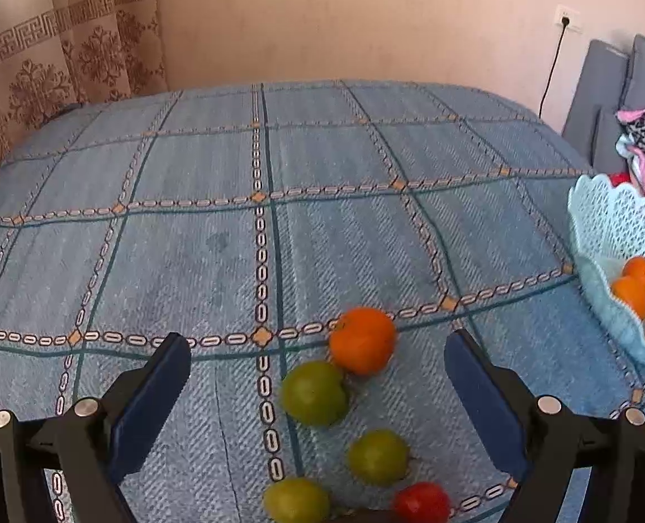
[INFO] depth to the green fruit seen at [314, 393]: 15.5 cm.
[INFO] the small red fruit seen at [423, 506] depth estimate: 12.3 cm.
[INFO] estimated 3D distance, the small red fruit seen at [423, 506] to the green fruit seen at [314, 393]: 7.8 cm.
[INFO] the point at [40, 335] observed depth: 17.6 cm.
